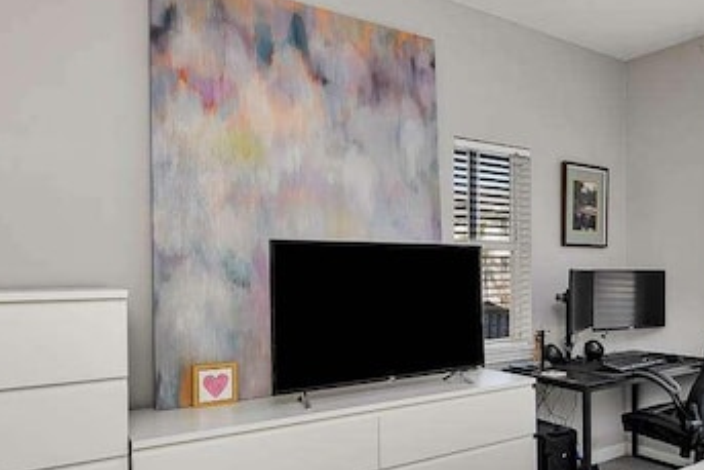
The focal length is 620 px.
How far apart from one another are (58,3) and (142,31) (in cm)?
27

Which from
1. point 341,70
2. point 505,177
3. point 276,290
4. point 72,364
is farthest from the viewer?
point 505,177

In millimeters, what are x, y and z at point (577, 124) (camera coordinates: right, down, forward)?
(1446, -707, 3856)

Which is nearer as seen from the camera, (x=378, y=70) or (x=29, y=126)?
(x=29, y=126)

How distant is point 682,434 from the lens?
2.56 meters

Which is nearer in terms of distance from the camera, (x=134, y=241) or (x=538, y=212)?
(x=134, y=241)

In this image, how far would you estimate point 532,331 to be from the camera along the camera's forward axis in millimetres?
3531

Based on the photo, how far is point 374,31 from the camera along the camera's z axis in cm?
309

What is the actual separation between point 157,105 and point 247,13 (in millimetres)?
564

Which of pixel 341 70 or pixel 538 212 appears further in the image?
pixel 538 212

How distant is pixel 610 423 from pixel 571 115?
6.64 ft

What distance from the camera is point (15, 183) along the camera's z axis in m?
2.42

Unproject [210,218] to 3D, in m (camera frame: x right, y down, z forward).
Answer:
(-0.54, -0.05, 2.66)

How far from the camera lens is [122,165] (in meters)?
2.58

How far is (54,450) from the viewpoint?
190 centimetres

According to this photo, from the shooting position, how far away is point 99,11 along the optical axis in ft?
8.50

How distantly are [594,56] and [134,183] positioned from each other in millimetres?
2942

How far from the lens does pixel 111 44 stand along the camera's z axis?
2.60 m

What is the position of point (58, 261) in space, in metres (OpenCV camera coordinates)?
(-1.01, 0.11, 2.44)

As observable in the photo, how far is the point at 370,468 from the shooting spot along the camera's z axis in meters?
2.32

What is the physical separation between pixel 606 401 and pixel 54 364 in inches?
124

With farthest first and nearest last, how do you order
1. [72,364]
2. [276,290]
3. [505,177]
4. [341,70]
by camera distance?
1. [505,177]
2. [341,70]
3. [276,290]
4. [72,364]

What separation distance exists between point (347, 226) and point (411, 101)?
2.41ft
